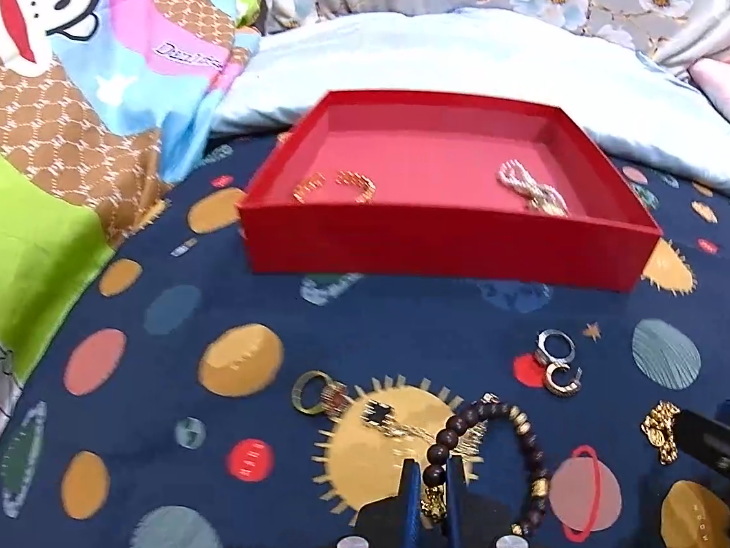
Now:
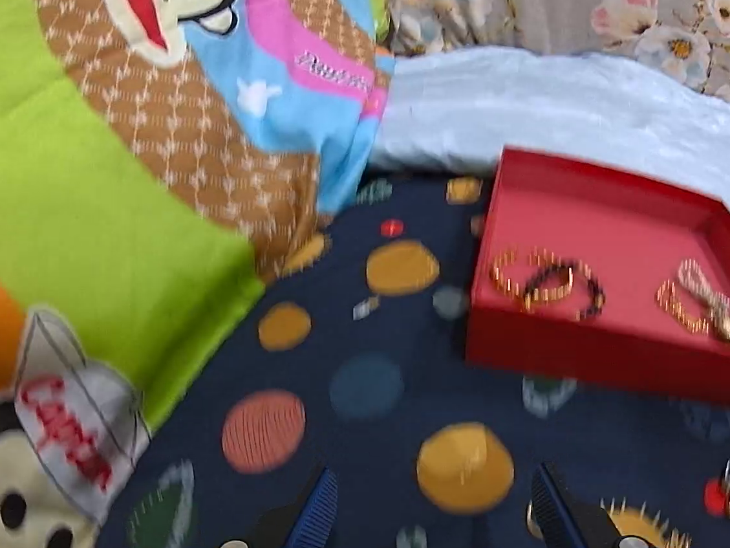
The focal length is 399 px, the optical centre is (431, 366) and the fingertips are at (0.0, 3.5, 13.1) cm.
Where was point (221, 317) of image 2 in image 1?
[77, 281]
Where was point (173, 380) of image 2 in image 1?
[40, 338]
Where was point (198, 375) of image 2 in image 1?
[57, 331]
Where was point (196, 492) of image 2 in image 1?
[46, 424]
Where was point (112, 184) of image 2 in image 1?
out of view
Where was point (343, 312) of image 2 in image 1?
[166, 255]
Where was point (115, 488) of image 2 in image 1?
out of view
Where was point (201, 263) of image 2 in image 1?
[52, 233]
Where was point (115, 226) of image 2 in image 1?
out of view
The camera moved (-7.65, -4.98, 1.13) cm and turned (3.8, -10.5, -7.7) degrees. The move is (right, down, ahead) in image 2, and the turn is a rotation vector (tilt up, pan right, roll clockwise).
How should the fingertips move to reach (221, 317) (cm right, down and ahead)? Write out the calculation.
Match in image 1: (77, 281)
Lens distortion: too large to triangulate
Estimated depth ≈ 24.6 cm
Right of the camera ≈ -14.5 cm
Down from the camera ≈ -3.4 cm
From the fingertips = (right, down, depth) - fingertips = (-14.5, -3.4, 24.6) - (0.0, 3.5, 13.1) = (-14.5, -6.9, 11.5) cm
Would closing now pinch that exact spot? no
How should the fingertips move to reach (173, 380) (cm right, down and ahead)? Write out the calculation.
Match in image 1: (40, 338)
Lens distortion: too large to triangulate
Estimated depth ≈ 21.2 cm
Right of the camera ≈ -16.2 cm
Down from the camera ≈ 0.9 cm
From the fingertips = (right, down, depth) - fingertips = (-16.2, 0.9, 21.2) - (0.0, 3.5, 13.1) = (-16.2, -2.6, 8.1) cm
Would closing now pinch that exact spot? no
